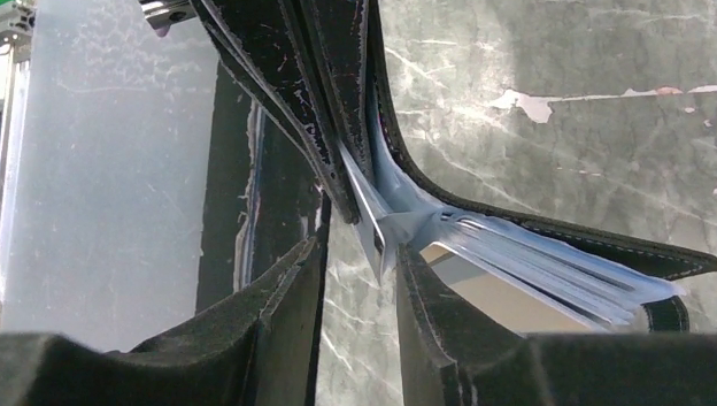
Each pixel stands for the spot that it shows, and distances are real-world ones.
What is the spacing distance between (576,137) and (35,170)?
601 mm

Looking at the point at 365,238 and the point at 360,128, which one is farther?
the point at 365,238

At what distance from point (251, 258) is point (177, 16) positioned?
0.217 meters

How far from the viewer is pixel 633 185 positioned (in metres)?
0.218

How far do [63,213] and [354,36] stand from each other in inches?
20.43

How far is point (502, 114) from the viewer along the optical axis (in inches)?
10.13

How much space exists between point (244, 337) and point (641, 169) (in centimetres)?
20.3

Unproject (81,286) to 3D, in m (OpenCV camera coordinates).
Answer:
(-0.276, 0.083, 0.504)

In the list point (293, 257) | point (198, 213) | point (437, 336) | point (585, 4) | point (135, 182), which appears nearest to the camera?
point (437, 336)

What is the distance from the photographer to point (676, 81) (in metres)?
0.211

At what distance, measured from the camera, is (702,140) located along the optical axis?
8.02 inches

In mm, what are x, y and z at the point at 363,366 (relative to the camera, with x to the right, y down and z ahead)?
(3, 97, 298)

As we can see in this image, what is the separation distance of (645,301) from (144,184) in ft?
1.358

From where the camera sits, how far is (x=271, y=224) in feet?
1.154

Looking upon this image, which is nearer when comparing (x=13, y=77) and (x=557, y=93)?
(x=557, y=93)

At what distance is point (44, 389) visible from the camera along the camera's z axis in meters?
0.033

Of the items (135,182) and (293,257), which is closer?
(293,257)

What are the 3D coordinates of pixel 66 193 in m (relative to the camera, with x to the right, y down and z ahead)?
(-0.312, -0.010, 0.538)

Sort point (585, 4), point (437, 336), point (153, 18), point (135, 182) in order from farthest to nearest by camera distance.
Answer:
point (135, 182) → point (585, 4) → point (153, 18) → point (437, 336)

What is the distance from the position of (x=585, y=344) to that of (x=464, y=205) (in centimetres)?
10.7

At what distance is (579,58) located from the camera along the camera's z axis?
23.6 cm

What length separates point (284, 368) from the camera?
9.6 cm

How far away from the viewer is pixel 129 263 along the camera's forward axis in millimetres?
452
